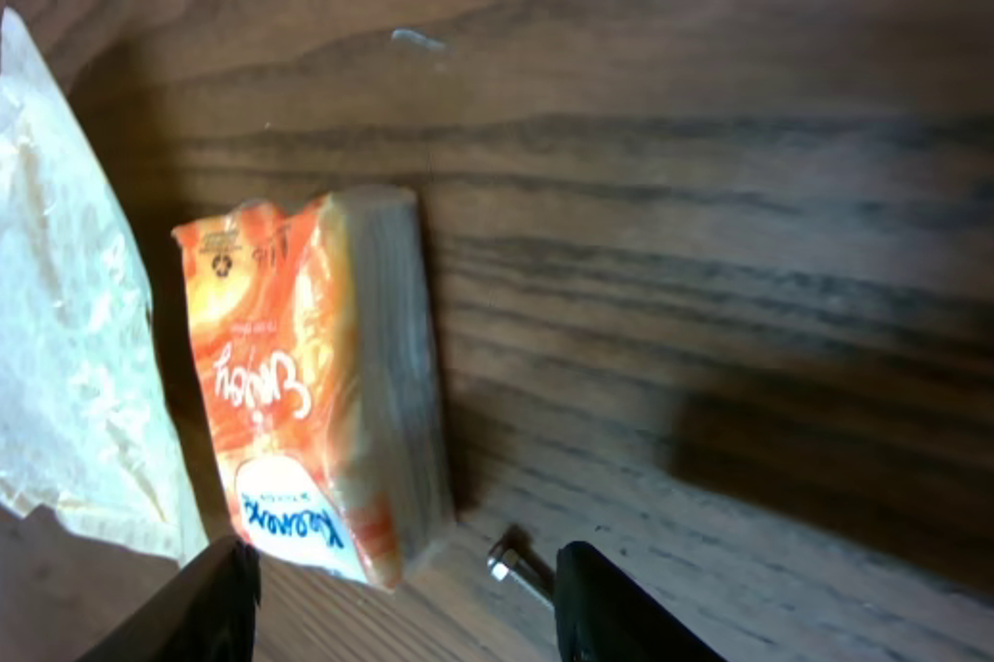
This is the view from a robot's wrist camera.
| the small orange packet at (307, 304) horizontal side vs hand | left |
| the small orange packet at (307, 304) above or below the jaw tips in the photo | above |
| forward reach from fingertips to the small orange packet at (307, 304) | 0.03 m |
